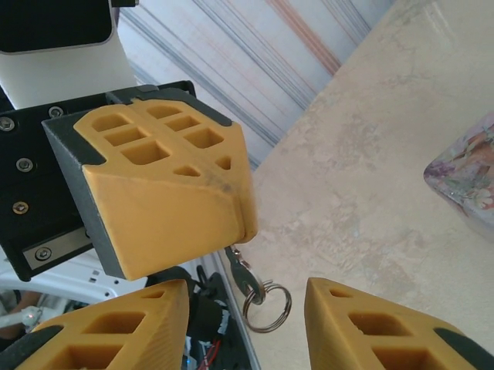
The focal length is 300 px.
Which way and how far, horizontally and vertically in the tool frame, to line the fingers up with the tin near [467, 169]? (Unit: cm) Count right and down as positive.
[17.5, 2.6]
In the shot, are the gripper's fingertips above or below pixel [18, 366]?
above
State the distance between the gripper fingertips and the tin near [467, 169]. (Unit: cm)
23.4
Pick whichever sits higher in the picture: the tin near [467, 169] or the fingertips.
the tin near [467, 169]
